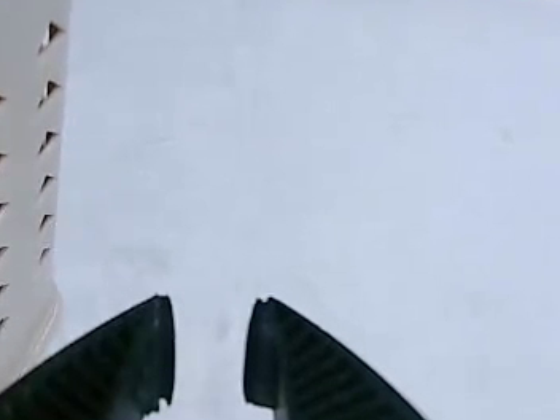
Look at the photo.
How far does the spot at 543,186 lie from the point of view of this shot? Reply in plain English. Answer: The depth is 14.5 inches.
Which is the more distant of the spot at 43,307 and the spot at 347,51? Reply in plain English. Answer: The spot at 347,51 is the farther one.
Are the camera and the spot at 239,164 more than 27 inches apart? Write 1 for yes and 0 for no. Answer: 0
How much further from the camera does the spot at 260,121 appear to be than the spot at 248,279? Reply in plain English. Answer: Estimated 2.5 inches.
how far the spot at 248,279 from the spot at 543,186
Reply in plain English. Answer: Around 6.6 inches.
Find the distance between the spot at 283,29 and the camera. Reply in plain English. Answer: Roughly 15.9 inches from the viewpoint.
